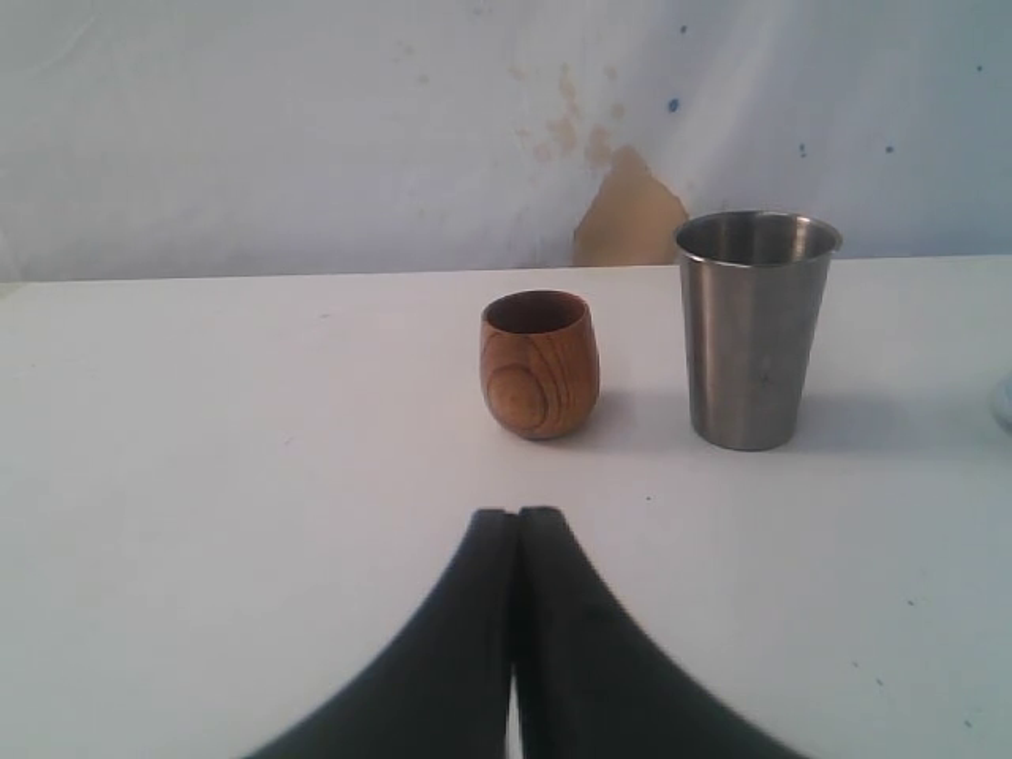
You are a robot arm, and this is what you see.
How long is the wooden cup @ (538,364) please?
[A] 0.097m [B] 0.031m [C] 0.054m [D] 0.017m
A
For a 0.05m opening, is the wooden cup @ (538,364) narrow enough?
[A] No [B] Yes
A
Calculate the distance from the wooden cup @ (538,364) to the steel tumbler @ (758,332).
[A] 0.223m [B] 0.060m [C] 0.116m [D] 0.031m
C
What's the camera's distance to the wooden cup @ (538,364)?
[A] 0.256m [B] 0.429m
B
